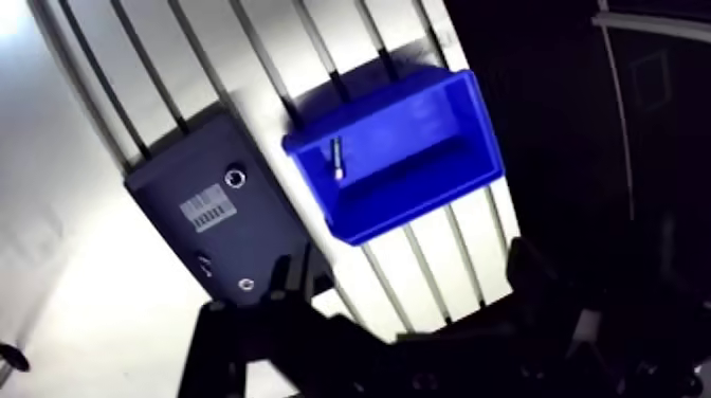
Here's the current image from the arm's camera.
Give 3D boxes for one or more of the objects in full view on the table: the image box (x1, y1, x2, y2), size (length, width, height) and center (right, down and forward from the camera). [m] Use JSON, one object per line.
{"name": "blue plastic bin", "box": [282, 68, 504, 246], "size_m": [0.166, 0.108, 0.074], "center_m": [0.034, -0.044, 0.362]}

